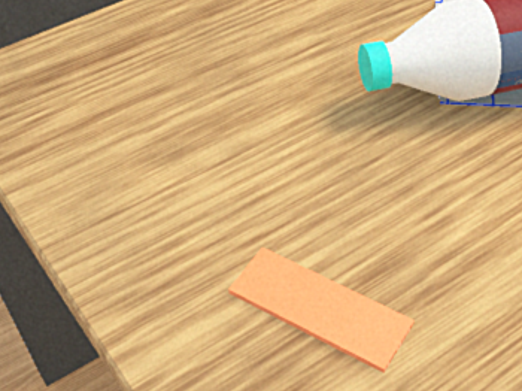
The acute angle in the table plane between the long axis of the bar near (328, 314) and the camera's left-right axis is 33 deg.
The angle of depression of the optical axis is 48 deg.
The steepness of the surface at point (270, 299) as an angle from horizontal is 1 deg.
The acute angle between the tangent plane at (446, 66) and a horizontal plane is 70 deg.
